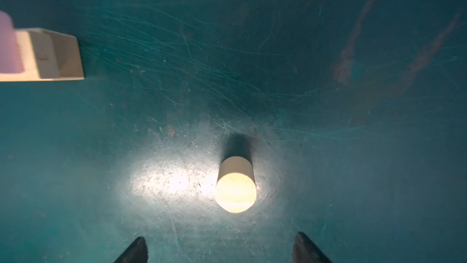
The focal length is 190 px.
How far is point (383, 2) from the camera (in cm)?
11.9
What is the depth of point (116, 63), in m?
0.15
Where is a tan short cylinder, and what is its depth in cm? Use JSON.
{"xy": [236, 185], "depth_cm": 13.0}
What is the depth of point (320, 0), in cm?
12.2
